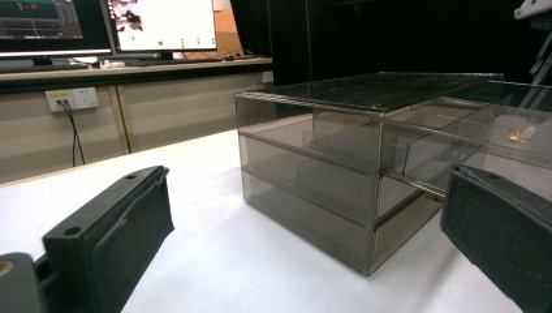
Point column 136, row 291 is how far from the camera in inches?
7.1 inches.
